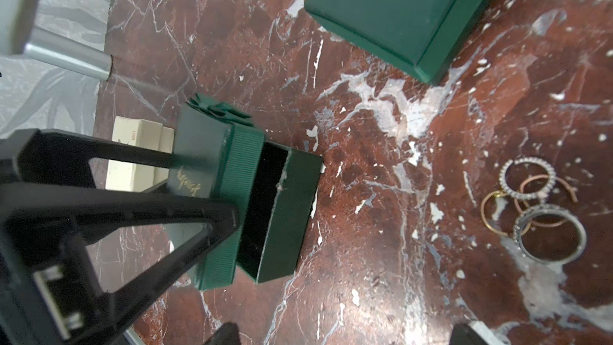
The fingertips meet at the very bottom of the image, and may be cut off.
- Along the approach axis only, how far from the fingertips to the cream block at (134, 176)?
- 19.3 cm
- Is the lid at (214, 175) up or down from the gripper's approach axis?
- Up
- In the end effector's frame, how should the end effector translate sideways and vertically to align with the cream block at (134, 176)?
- Left by 22.6 cm, then down by 3.3 cm
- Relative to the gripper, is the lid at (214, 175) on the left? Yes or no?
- Yes
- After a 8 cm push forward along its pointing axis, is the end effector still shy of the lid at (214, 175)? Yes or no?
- No
